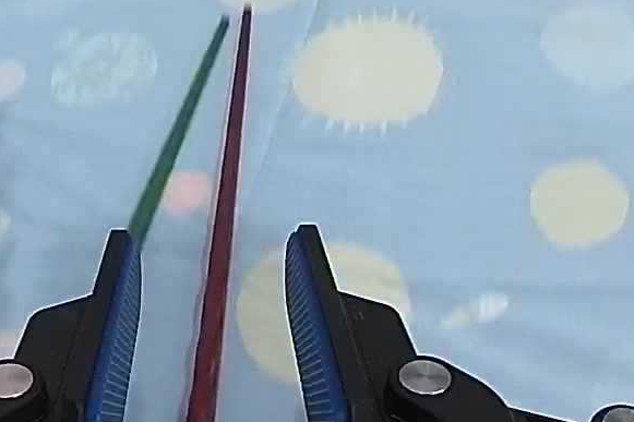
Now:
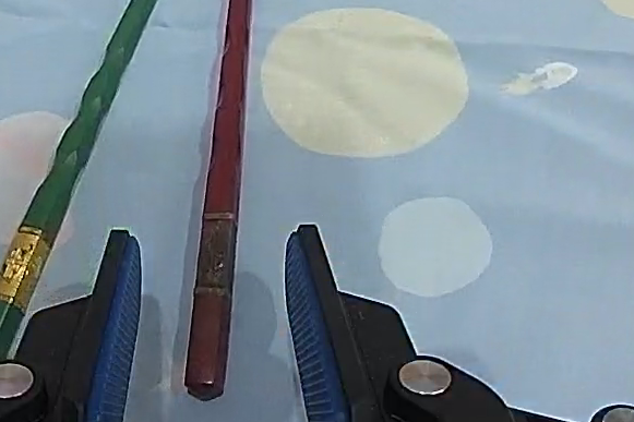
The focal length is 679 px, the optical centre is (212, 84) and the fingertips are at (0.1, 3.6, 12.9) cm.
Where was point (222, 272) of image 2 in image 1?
out of view
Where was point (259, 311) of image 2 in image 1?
out of view
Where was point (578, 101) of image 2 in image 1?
[507, 334]
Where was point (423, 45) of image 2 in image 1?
[378, 280]
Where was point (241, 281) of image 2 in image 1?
out of view
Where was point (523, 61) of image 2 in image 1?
[462, 295]
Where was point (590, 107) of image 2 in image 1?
[518, 339]
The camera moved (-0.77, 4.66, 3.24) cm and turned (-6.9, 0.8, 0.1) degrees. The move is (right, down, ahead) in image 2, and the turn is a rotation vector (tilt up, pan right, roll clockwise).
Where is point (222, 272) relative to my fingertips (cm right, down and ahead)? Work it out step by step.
Match in image 1: out of view, so can't triangulate
Depth ≈ 14.0 cm
Right of the camera = (x - centre x) * depth / focal length = (222 - 212) * 14.0 / 679 = 0.2 cm
Down from the camera = (y - centre y) * depth / focal length = (272 - 84) * 14.0 / 679 = 3.9 cm
From the fingertips = (right, down, depth) - fingertips = (0.2, 3.9, 14.0) - (0.1, 3.6, 12.9) = (0.1, 0.3, 1.1) cm
Between the fingers? maybe
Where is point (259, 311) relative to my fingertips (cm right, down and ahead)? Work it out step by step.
Match in image 1: out of view, so can't triangulate
Depth ≈ 13.5 cm
Right of the camera ≈ 1.0 cm
Down from the camera ≈ 4.7 cm
From the fingertips = (right, down, depth) - fingertips = (1.0, 4.7, 13.5) - (0.1, 3.6, 12.9) = (0.9, 1.1, 0.6) cm
Between the fingers? maybe
